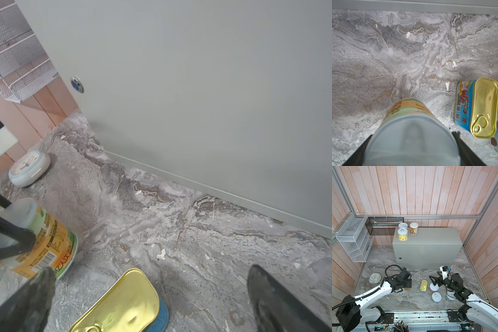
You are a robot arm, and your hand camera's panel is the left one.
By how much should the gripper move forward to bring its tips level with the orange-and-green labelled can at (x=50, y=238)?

12.1 centimetres

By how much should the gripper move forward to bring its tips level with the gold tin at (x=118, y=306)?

5.8 centimetres

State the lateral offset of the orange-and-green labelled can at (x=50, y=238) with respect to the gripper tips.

11.9 centimetres to the left

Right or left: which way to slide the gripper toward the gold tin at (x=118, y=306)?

Left

